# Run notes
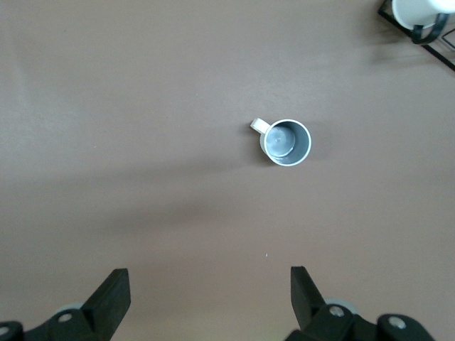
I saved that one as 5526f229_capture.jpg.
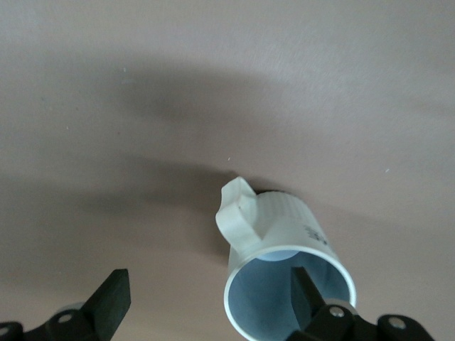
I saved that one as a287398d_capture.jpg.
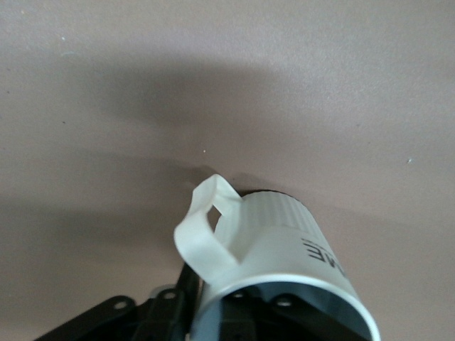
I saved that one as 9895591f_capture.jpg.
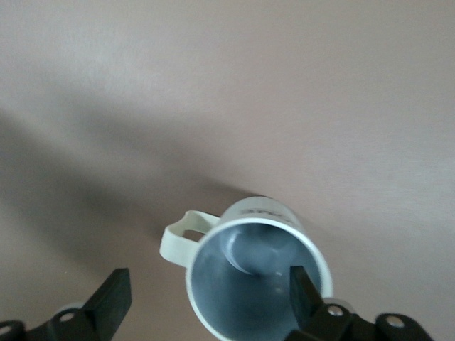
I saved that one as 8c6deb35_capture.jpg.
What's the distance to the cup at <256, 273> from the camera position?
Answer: 243mm
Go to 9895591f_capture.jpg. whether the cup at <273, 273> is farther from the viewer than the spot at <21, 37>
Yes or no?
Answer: no
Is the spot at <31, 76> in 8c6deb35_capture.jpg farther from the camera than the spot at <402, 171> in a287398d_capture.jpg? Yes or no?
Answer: yes
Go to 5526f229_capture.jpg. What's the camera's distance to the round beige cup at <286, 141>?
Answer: 568mm
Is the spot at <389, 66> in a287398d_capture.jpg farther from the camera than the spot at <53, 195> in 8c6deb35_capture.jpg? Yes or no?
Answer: no
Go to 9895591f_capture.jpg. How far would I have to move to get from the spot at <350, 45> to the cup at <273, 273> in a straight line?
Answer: 135mm
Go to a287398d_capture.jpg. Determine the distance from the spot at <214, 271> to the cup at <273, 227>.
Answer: 120mm
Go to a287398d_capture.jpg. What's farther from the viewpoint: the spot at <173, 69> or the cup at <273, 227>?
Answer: the spot at <173, 69>
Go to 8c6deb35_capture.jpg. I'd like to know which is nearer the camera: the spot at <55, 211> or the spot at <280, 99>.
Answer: the spot at <280, 99>
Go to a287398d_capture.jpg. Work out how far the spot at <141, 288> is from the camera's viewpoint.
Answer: 291mm
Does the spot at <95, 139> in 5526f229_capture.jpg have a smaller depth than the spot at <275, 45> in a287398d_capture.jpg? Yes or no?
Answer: no
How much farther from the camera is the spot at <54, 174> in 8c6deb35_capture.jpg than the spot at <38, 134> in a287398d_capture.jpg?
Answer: 37mm
